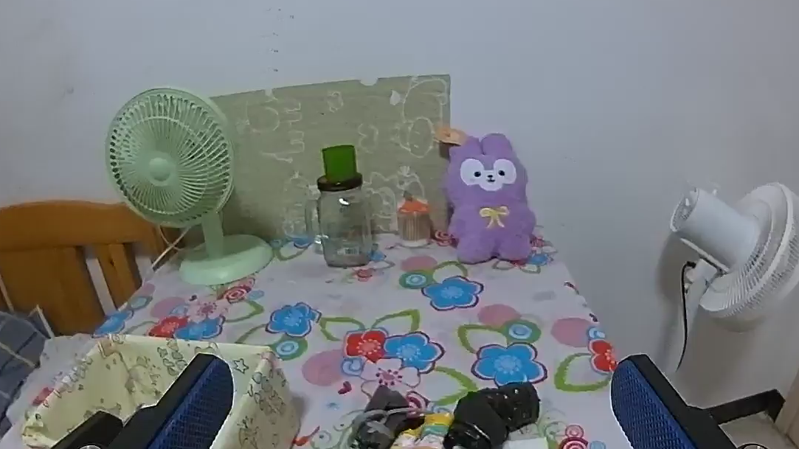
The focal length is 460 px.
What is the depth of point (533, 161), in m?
0.803
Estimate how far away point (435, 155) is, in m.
0.800
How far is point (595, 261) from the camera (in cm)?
87.5
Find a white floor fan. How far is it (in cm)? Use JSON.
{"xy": [755, 244], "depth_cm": 63.5}
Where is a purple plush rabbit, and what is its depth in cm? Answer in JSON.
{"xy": [493, 220], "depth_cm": 69.0}
